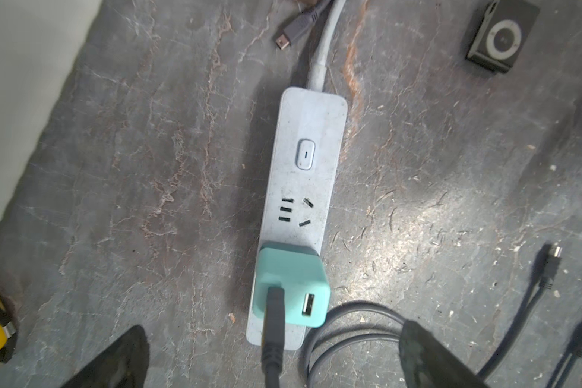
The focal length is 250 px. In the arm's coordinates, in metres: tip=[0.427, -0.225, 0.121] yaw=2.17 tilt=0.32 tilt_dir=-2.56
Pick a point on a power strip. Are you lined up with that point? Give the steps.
Power strip: pixel (314, 112)
Spot straight below the gripper: (272, 313)
Gap right in the image ~ 0.028 m
Gap up in the image ~ 0.092 m
Image right, in the arm's axes = (cos(yaw), sin(yaw)) = (cos(2.17), sin(2.17)) = (-0.564, 0.826)
Image up, in the arm's axes = (-sin(yaw), cos(yaw)) = (-0.826, -0.564)
Move = gap right * image right + gap up * image up = 0.028 * (-0.564, 0.826) + 0.092 * (-0.826, -0.564) = (-0.092, -0.029) m
New position = tip + move = (0.427, -0.225) + (-0.092, -0.029) = (0.335, -0.254) m
Distance to move = sqrt((-0.092)**2 + (-0.029)**2) = 0.096 m
Lined up (within 0.02 m)? 0.096 >= 0.02, so no
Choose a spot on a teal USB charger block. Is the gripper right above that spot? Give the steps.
Teal USB charger block: pixel (289, 267)
Spot straight below the gripper: (272, 313)
Gap right in the image ~ 0.010 m
Gap up in the image ~ 0.008 m
Image right, in the arm's axes = (cos(yaw), sin(yaw)) = (cos(2.17), sin(2.17)) = (-0.564, 0.826)
Image up, in the arm's axes = (-sin(yaw), cos(yaw)) = (-0.826, -0.564)
Move = gap right * image right + gap up * image up = 0.010 * (-0.564, 0.826) + 0.008 * (-0.826, -0.564) = (-0.012, 0.004) m
New position = tip + move = (0.427, -0.225) + (-0.012, 0.004) = (0.415, -0.221) m
Distance to move = sqrt((-0.012)**2 + 0.004**2) = 0.013 m
Lined up (within 0.02 m)? 0.013 < 0.02, so yes
